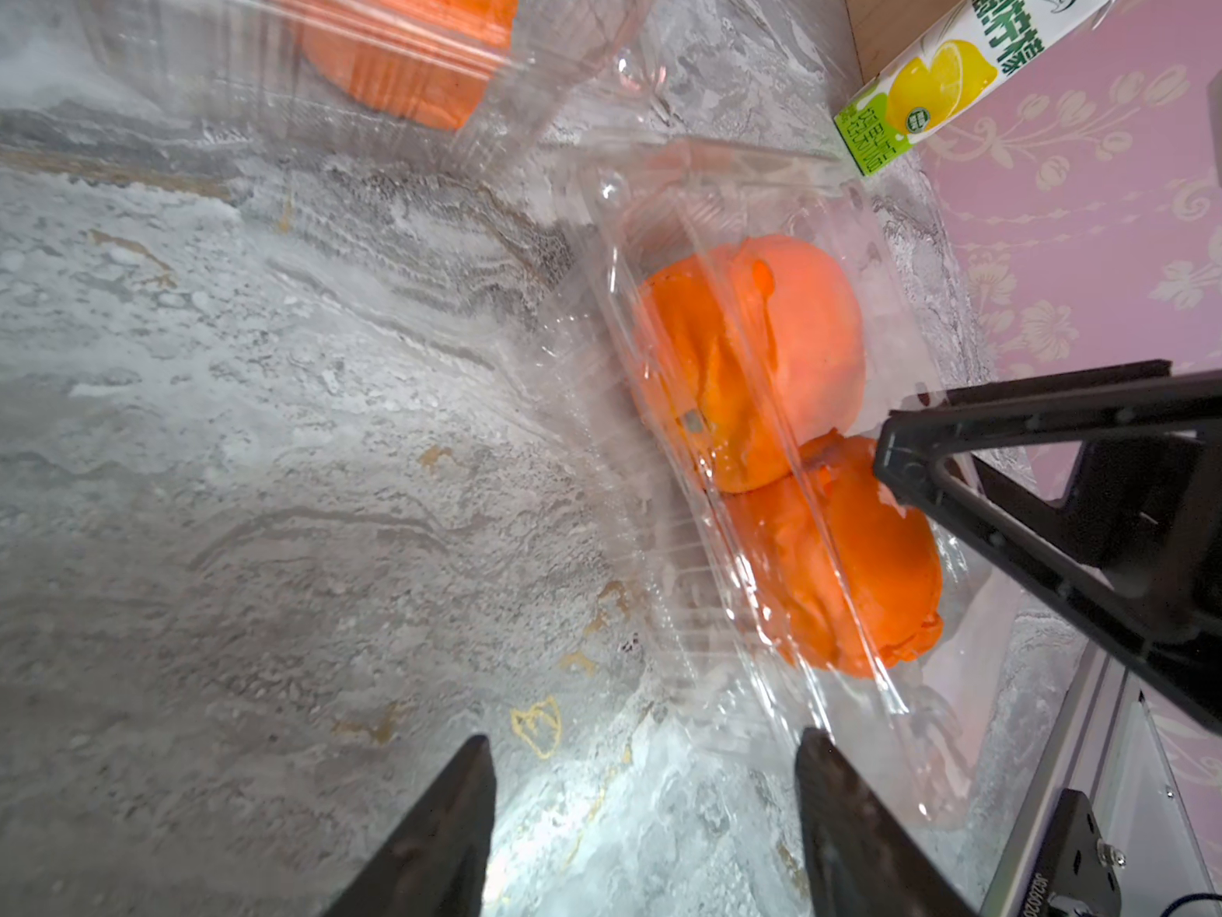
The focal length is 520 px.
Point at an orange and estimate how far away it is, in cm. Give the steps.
Location: (796, 316)
Edges: (743, 242), (779, 478)
Span in the image = sqrt((779 - 743)^2 + (478 - 242)^2) = 239 px
Real span ≈ 6.3 cm
Depth = focal length * real span / span in the image = 520 * 6.3 / 239 = 13.7 cm
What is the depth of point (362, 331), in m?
0.140
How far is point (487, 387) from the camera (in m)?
0.159
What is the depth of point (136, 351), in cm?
11.2
